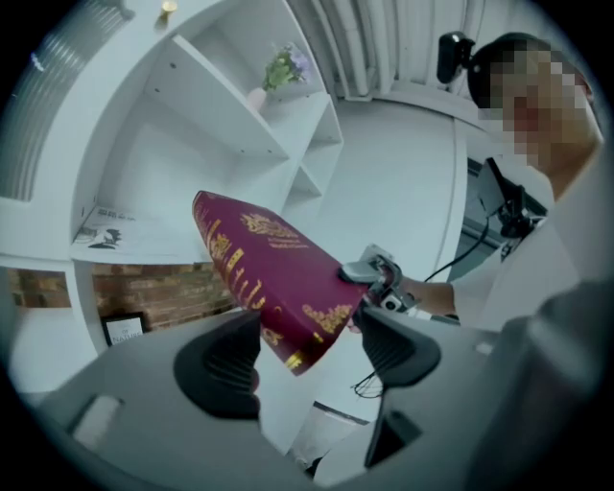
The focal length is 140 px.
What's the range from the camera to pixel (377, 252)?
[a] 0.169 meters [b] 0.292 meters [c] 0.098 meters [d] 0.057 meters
b

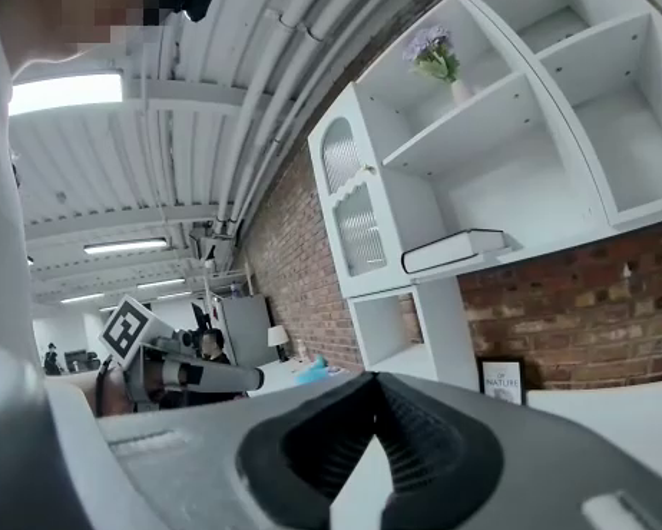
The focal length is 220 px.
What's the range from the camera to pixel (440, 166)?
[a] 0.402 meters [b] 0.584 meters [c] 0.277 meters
b

